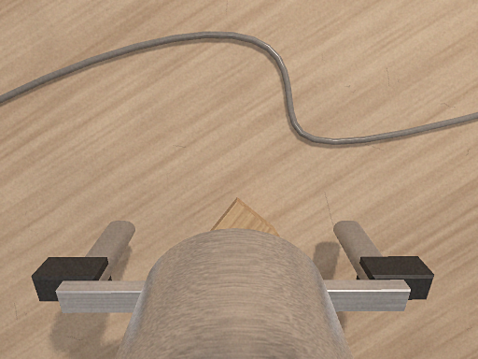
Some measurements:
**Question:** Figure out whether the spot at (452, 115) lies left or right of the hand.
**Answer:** Right.

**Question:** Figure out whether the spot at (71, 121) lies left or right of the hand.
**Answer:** Left.

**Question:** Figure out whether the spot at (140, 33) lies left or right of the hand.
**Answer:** Left.

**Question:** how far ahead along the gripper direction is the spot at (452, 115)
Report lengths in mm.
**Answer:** 36 mm.

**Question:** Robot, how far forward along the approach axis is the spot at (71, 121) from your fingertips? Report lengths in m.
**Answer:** 0.037 m.

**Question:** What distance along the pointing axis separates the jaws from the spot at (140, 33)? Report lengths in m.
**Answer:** 0.055 m.

